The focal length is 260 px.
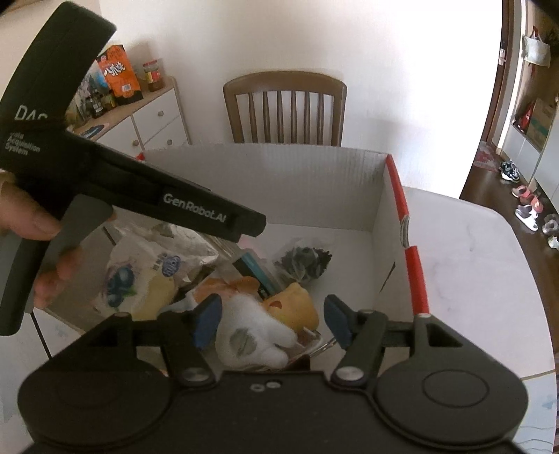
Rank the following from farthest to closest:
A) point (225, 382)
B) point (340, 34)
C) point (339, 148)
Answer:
point (340, 34) > point (339, 148) > point (225, 382)

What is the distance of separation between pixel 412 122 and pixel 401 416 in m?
1.062

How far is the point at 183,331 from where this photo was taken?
7.9 cm

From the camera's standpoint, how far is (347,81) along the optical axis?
79.3cm

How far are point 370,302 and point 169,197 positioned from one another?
209mm

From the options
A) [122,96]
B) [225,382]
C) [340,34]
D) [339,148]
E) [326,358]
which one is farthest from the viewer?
[122,96]

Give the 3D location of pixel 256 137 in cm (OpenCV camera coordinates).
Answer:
(-6.6, -41.9, 101.6)

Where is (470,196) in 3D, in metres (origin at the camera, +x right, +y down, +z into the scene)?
(1.439, -0.312, 1.485)

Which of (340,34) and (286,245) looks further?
(340,34)

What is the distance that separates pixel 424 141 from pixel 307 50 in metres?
0.574

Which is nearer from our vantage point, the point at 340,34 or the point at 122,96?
the point at 340,34

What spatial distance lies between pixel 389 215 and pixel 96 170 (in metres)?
0.212

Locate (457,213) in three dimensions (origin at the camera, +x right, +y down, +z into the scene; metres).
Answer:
(0.269, -0.037, 0.310)

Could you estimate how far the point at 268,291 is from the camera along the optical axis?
9.16 inches

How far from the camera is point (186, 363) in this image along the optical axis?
0.198ft

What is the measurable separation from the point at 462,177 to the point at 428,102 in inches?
15.51

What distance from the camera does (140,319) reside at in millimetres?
162

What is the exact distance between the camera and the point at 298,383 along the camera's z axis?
0.178ft

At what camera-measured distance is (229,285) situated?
21.7cm

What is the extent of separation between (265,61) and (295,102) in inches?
7.80

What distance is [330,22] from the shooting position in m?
0.640

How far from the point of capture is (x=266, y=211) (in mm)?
308

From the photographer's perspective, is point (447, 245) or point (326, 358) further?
point (447, 245)
